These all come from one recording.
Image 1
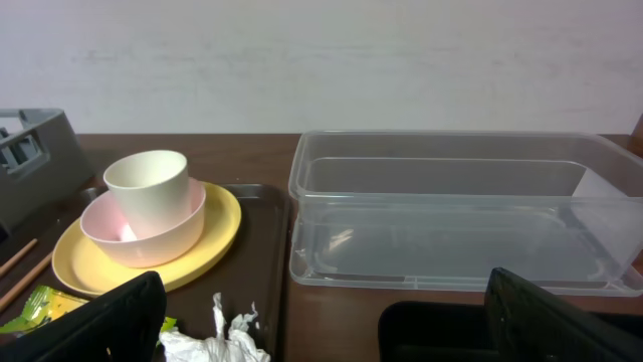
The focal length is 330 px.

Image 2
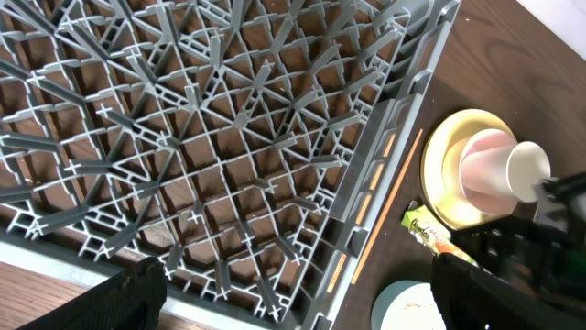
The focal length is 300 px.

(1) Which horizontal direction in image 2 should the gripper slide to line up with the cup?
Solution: Right
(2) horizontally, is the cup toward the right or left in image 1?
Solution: Left
